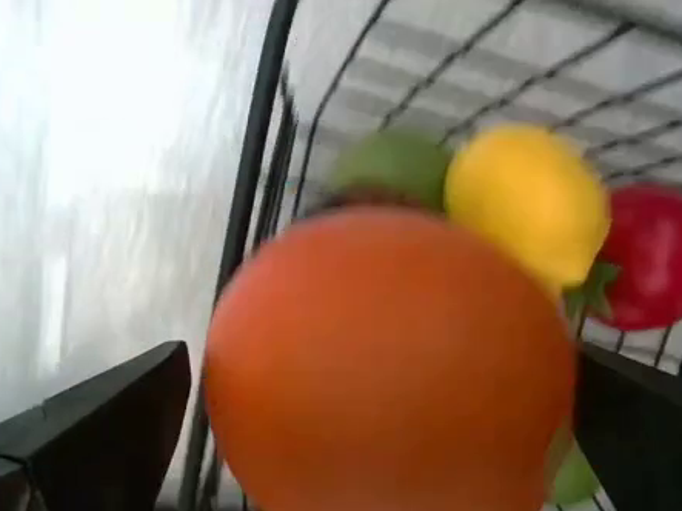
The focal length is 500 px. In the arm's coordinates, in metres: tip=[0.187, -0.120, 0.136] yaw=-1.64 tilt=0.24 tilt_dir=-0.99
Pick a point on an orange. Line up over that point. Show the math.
Orange: at (391, 353)
Going straight down, the gripper lands at: (372, 365)
Gap right in the picture ~ 0.000 m
Gap up in the picture ~ 0.007 m
Picture right, in the arm's axes = (cos(yaw), sin(yaw)) = (cos(-1.64), sin(-1.64)) = (-0.069, -0.998)
Picture up, in the arm's axes = (-sin(yaw), cos(yaw)) = (0.998, -0.069)
Move = gap right * picture right + gap up * picture up = 0.000 * (-0.069, -0.998) + 0.007 * (0.998, -0.069) = (0.007, 0.000) m
Goal = tip + move = (0.187, -0.120) + (0.007, 0.000) = (0.194, -0.120) m
Length of the move = sqrt(0.007**2 + 0.000**2) = 0.007 m
Lined up before the move (within 0.02 m)? 0.007 < 0.02, so yes
